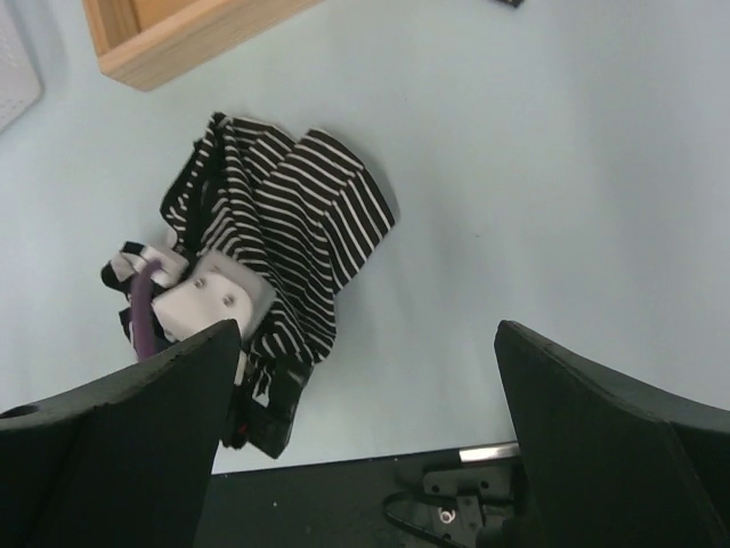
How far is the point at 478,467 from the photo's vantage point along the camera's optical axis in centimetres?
35.5

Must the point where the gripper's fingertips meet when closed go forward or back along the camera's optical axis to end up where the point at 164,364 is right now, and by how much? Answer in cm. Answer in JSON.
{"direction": "back", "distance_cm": 4.7}

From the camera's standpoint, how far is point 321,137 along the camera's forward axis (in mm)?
358

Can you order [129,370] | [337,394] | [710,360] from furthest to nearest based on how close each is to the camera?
1. [337,394]
2. [710,360]
3. [129,370]

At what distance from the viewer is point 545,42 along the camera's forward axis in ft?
1.073

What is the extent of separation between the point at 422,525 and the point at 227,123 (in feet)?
1.239

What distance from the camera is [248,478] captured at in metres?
0.428

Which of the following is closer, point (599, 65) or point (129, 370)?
point (129, 370)

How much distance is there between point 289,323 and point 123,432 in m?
0.231

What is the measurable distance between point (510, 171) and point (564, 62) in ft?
0.283

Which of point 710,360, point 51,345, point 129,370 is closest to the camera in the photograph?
point 129,370

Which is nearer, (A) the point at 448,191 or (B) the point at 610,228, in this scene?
(B) the point at 610,228

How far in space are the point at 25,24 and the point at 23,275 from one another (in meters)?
0.277

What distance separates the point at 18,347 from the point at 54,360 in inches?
2.27

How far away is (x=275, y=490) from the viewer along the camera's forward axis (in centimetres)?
41.8

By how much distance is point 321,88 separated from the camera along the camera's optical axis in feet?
1.257

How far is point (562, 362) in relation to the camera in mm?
103

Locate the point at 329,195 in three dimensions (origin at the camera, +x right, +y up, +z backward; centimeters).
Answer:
(-3.2, 6.2, -34.4)

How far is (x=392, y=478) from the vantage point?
0.381 metres

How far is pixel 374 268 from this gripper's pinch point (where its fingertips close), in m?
0.229

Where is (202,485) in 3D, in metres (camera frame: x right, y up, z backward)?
(-0.045, -0.056, -0.118)

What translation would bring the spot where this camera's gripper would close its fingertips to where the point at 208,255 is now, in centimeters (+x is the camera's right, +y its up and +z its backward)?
(-8.8, 2.9, -9.5)

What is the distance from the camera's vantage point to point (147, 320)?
286 millimetres

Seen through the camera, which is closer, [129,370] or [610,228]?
[129,370]

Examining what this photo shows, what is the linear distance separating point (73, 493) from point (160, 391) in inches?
1.11

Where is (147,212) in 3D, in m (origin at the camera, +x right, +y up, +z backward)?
(-0.225, 0.065, -0.448)

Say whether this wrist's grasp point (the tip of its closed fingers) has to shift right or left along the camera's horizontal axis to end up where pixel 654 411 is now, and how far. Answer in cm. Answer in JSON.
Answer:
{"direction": "right", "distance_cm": 4.9}
